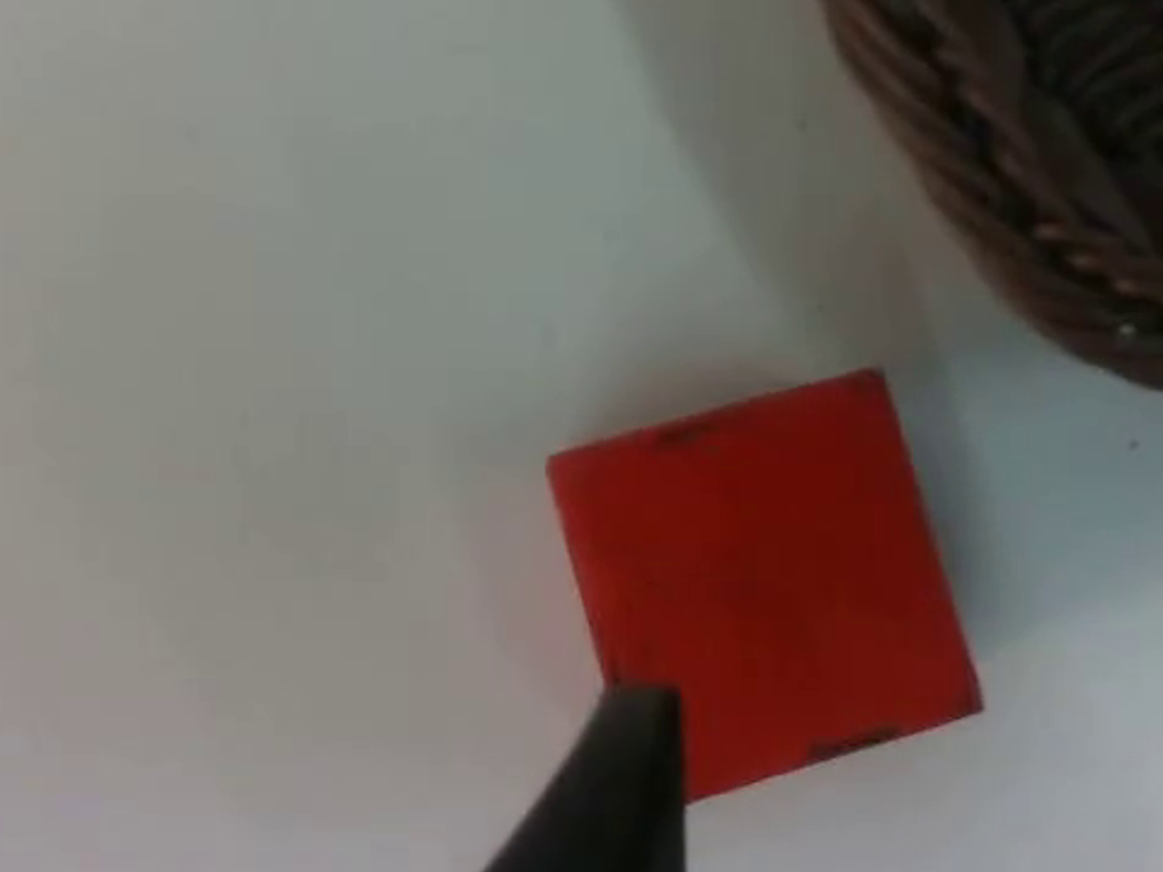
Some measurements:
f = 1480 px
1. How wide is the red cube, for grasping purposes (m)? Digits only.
0.047
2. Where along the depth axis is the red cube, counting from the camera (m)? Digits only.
0.202
